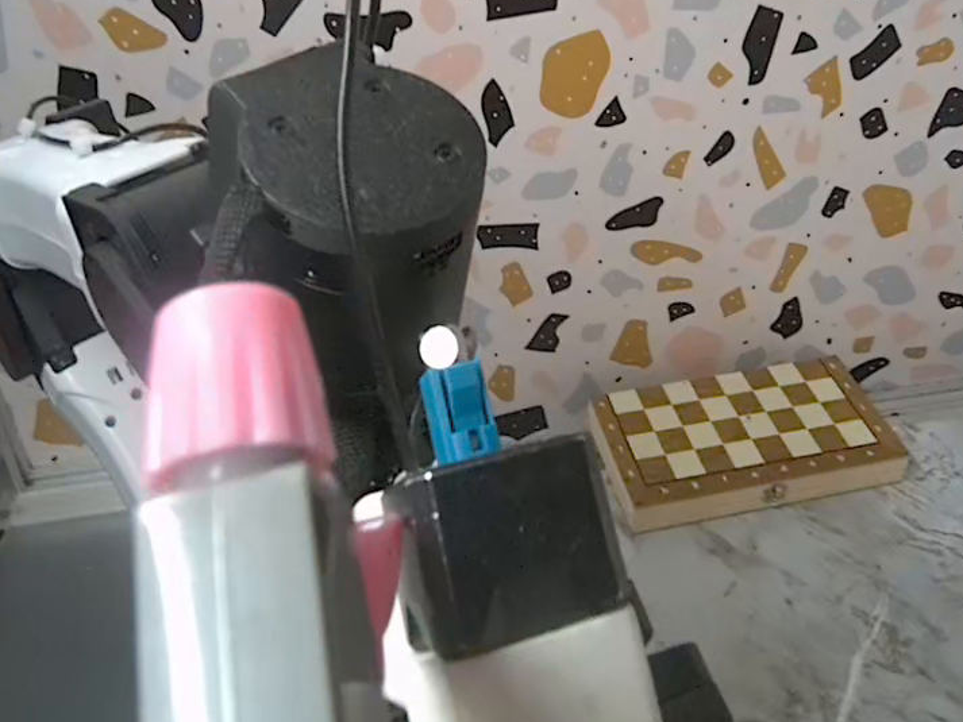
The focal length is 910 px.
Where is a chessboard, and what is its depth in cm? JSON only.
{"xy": [775, 435], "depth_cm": 76.7}
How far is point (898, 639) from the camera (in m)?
0.652
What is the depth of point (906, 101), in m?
0.749
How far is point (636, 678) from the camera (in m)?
0.130
